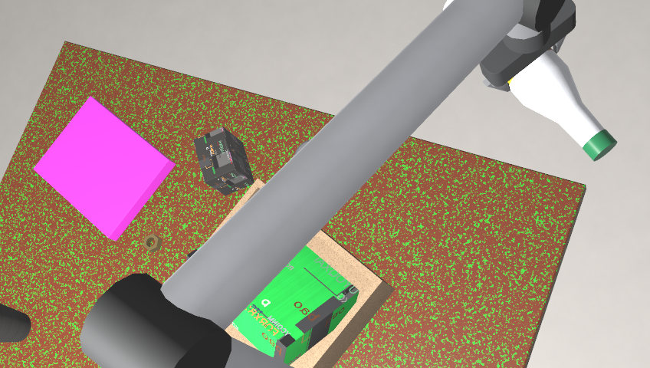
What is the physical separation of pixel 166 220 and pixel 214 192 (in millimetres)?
96

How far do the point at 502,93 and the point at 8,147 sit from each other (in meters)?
1.583

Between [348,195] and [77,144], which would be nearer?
[348,195]

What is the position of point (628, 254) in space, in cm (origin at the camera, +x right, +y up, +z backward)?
(73.4, -17.0, -203.7)

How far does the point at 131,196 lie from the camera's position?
1.423 meters

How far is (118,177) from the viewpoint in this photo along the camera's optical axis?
144.2 centimetres

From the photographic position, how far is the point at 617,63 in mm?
2177

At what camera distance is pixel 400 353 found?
4.040ft

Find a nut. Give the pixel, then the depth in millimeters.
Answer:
[149, 241], 1410 millimeters

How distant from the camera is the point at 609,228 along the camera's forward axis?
6.783 ft

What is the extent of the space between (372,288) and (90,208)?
0.541m

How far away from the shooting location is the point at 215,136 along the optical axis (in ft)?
4.394

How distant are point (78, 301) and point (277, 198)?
0.977 m

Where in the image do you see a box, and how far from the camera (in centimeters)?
[223,161], 132.2 centimeters

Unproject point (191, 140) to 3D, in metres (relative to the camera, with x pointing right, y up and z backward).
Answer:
(-0.230, 0.075, -1.447)

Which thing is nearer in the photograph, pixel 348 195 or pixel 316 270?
pixel 348 195

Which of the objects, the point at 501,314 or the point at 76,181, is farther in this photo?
the point at 76,181

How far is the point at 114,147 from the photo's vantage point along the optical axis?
1462 millimetres

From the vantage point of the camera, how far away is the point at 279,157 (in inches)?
54.50
